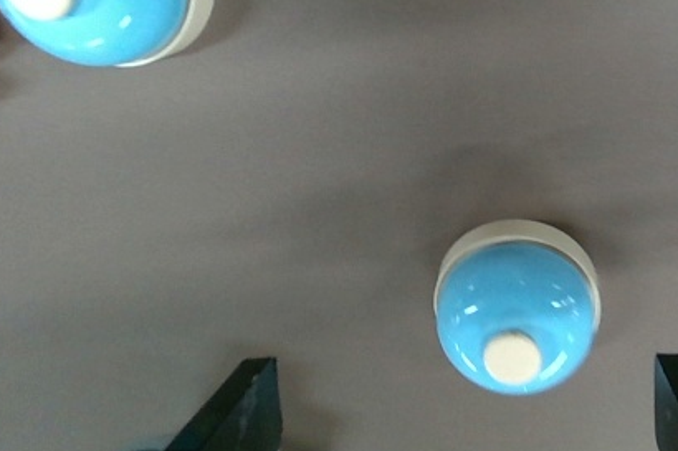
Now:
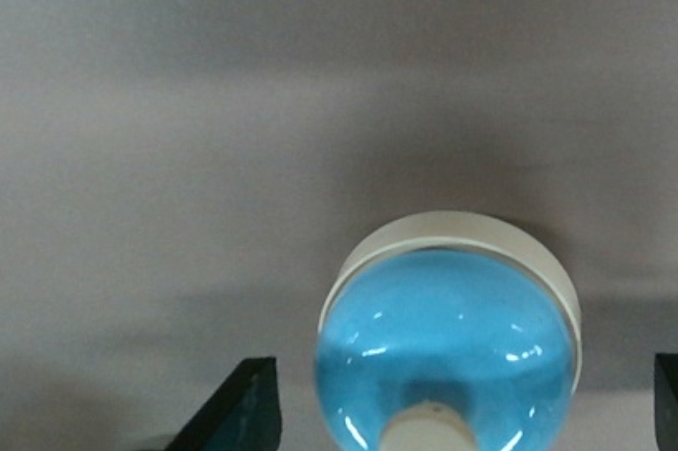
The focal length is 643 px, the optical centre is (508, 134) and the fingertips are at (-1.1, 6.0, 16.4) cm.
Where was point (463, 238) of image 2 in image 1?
[520, 235]
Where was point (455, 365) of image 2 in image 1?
[523, 311]
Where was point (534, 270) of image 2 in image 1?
[564, 251]
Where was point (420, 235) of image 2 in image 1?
[493, 236]
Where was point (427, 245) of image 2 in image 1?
[499, 241]
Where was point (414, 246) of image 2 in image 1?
[489, 244]
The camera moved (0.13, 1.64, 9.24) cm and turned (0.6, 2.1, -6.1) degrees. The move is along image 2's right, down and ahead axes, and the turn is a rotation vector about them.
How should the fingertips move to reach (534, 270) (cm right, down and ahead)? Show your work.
Same point in image 1: (564, 251)
Lens distortion: small
With the camera's turn undone = (564, 251) rotated by (-0.6, -2.1, 6.1) degrees = (527, 262)
Disparity in y = 262 - 270 = -8 px, too small to triangulate
Estimated depth ≈ 14.5 cm
Right of the camera = (x - centre x) · depth / focal length = (534 - 508) · 14.5 / 643 = 0.6 cm
Down from the camera = (y - centre y) · depth / focal length = (270 - 134) · 14.5 / 643 = 3.1 cm
Offset = (right, down, depth) - fingertips = (0.6, 3.1, 14.5) - (-1.1, 6.0, 16.4) = (1.7, -2.9, -1.9) cm
Between the fingers? no
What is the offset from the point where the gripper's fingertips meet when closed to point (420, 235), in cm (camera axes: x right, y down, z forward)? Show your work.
Same point in image 1: (493, 236)
Lens distortion: small
With the camera's turn undone = (493, 236) rotated by (-0.6, -2.1, 6.1) degrees = (458, 240)
Disparity in x = 458 - 420 = 38 px
Pixels from centre = 458 - 508 = -50 px
Depth = (focal length · move right - pixels from centre · move ahead) / disparity = (643 · 0.13 - (-50) · 9.24) / 38 = (83.59 - (-462)) / 38 = 545.59 / 38 = 14.4 cm
Right of the camera = (x - centre x) · depth / focal length = (420 - 508) · 14.4 / 643 = -2.0 cm
Down from the camera = (y - centre y) · depth / focal length = (235 - 134) · 14.4 / 643 = 2.3 cm
Offset = (right, down, depth) - fingertips = (-2.0, 2.3, 14.4) - (-1.1, 6.0, 16.4) = (-0.9, -3.7, -2.0) cm
Between the fingers? no
